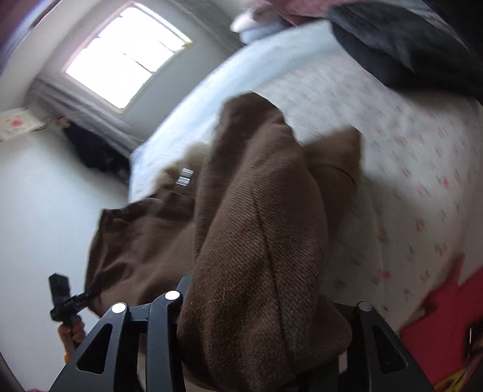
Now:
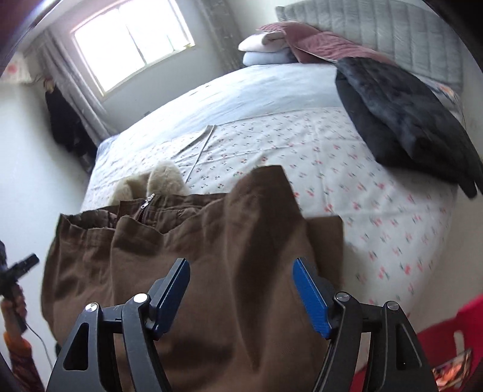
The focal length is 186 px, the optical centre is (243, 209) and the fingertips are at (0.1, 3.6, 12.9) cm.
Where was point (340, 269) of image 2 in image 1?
[378, 190]
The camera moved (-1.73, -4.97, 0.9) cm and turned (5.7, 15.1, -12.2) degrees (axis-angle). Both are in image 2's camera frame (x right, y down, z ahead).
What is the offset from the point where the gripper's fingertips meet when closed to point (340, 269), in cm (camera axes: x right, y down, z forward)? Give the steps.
Same point in image 1: (378, 190)
Lens distortion: too large to triangulate
Depth by eye ≈ 18.7 cm
Right of the camera ≈ 11.3 cm
Down from the camera ≈ 7.0 cm
Offset = (right, down, depth) - fingertips = (11.3, 7.0, 18.7) - (0.1, 3.6, 12.9) = (11.2, 3.4, 5.8) cm
Between the fingers? no
